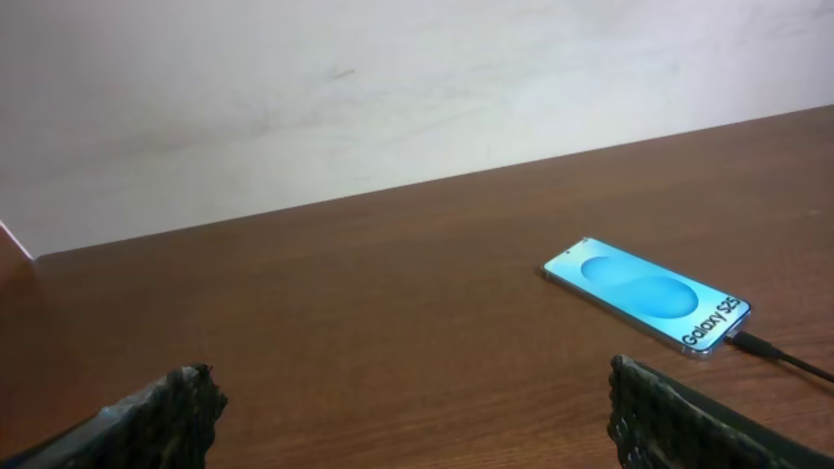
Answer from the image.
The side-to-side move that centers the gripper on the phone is 0.192 metres to the right.
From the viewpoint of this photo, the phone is 0.322 metres away.
